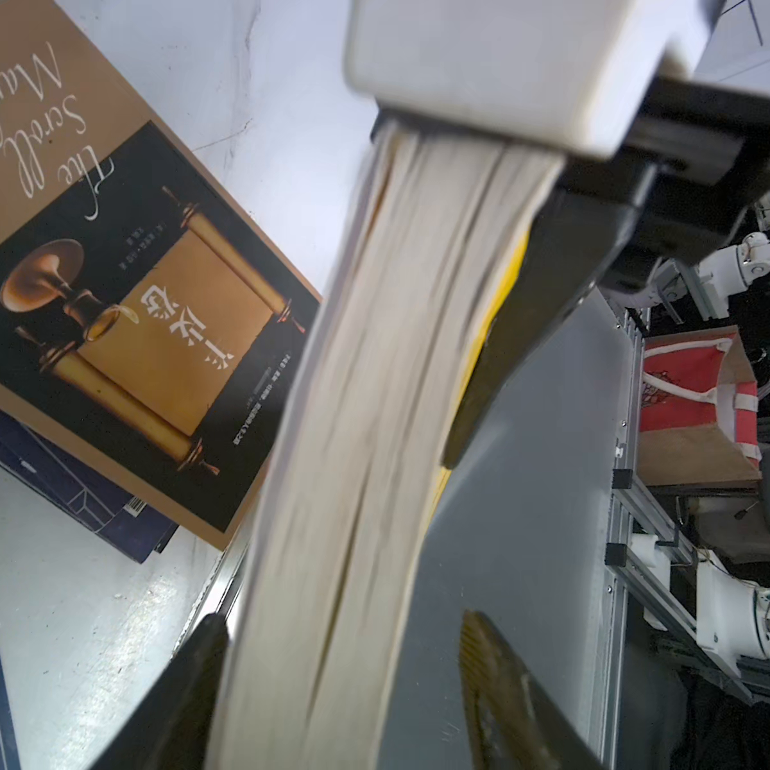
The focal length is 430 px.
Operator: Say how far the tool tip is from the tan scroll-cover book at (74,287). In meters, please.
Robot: 0.167
